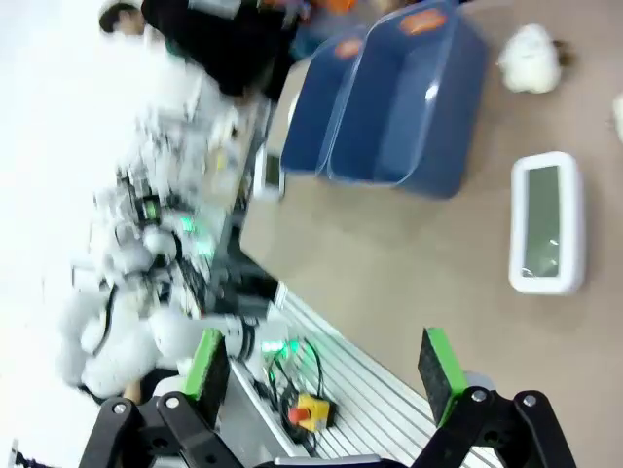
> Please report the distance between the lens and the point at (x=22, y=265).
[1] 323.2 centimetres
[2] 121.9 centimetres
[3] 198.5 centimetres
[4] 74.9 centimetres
1
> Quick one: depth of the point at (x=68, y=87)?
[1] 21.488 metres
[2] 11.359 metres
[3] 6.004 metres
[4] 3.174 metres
4
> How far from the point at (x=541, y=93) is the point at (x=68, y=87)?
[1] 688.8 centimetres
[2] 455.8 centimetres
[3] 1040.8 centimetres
2
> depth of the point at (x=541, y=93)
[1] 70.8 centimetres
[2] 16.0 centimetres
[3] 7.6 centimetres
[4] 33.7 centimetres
4
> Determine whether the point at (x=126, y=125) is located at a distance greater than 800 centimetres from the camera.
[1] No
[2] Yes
1
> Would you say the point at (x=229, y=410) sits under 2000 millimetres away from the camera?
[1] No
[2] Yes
2
